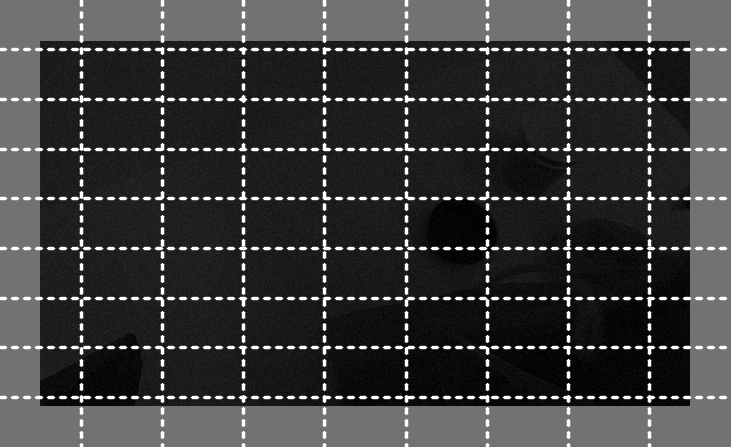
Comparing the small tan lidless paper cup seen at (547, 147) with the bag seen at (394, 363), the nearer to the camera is the bag.
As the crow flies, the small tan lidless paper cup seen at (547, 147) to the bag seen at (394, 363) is 390 mm.
